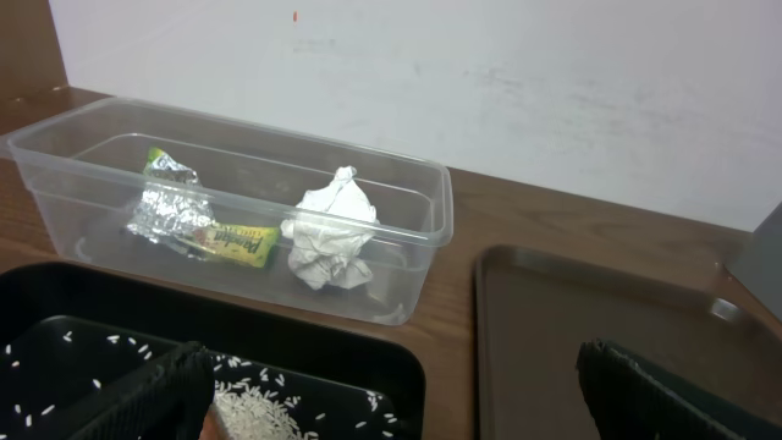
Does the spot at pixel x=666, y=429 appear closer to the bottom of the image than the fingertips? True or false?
true

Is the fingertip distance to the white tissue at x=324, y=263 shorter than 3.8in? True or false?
false

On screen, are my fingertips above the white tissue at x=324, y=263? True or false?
false

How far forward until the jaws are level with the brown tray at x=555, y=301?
around 9.5in

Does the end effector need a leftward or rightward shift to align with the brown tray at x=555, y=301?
right

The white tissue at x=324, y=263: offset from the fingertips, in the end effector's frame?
left by 1.9in; down by 3.2in; forward by 6.8in

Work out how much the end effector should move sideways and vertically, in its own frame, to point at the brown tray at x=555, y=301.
right by 6.2in; down by 6.6in

